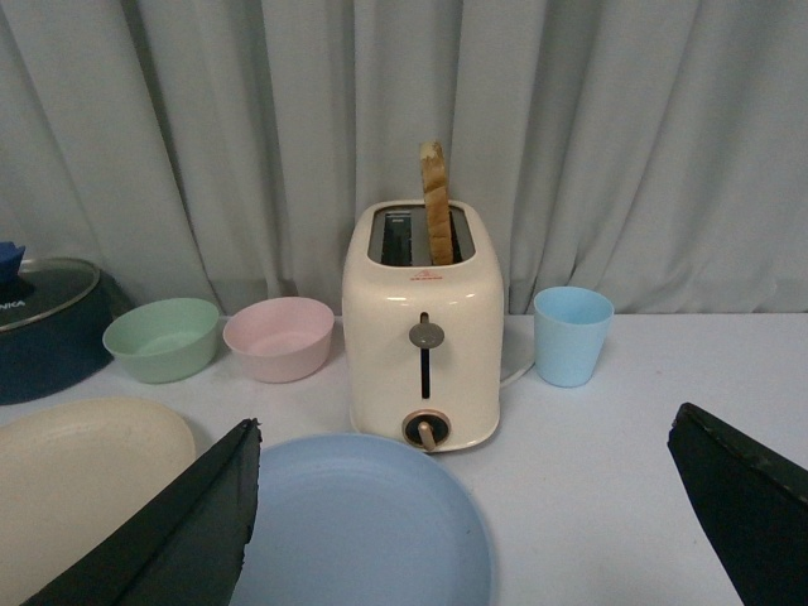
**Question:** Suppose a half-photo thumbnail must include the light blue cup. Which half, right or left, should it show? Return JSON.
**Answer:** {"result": "right"}

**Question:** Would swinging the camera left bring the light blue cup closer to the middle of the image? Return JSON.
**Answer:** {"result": "no"}

